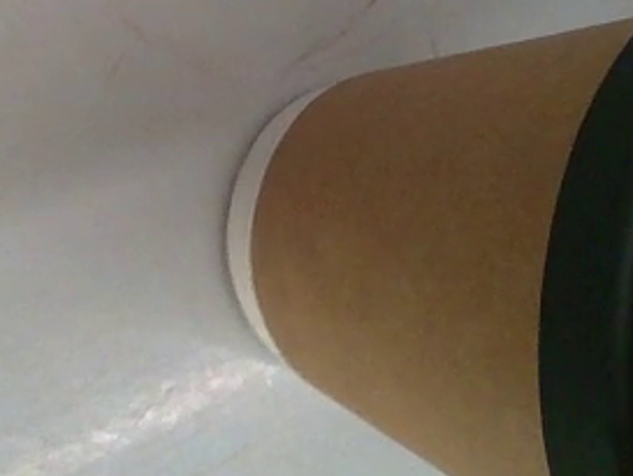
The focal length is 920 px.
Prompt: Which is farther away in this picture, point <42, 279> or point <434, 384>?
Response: The farther one is point <42, 279>.

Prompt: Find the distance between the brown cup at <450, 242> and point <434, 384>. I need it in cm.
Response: About 1.9 cm.

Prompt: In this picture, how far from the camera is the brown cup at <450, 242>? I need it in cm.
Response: 11.9 cm from the camera.

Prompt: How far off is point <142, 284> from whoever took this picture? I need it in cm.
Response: Somewhere near 17.0 cm.

